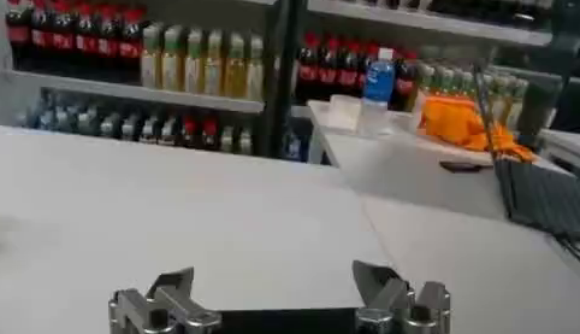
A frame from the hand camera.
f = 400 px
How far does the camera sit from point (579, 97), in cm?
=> Looks like 260.6cm.
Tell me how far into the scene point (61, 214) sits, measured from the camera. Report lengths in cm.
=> Its depth is about 45.2cm.
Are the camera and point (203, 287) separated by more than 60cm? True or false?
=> False
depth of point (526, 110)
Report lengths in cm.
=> It's about 153.9cm away.
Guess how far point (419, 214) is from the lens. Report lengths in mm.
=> 616mm from the camera.
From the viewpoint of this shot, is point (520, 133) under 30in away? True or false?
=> False
